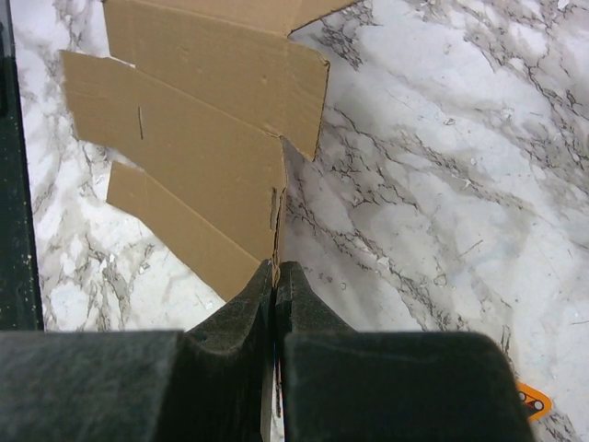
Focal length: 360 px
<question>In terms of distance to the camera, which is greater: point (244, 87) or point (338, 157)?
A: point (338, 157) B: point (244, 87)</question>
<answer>A: point (338, 157)</answer>
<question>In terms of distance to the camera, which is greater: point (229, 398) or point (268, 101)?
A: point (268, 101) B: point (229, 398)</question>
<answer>A: point (268, 101)</answer>
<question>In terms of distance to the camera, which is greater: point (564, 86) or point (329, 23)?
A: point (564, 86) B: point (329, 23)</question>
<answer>B: point (329, 23)</answer>
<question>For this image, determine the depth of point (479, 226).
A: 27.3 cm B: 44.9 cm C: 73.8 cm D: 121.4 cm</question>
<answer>A: 27.3 cm</answer>
